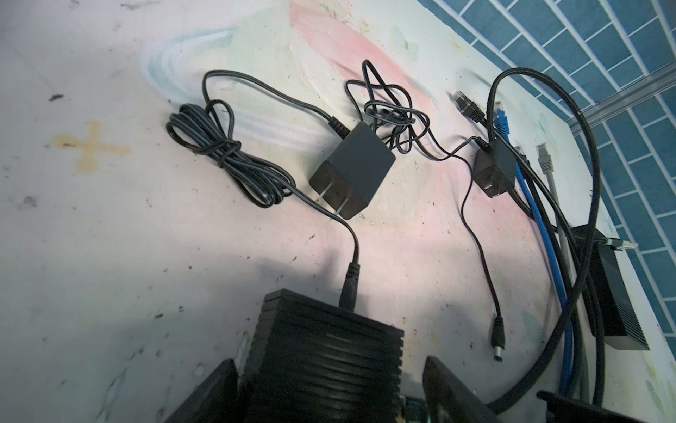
> If the gripper visits the loose barrel plug seen at column 498, row 338 and then comes home, is the outward part of the trip rightward as seen from the wrist camera?
[a] no [b] yes
b
> True or false: from the camera, it is false that the loose barrel plug seen at column 498, row 338 is left of the switch seen at column 321, row 351?
[a] true [b] false
a
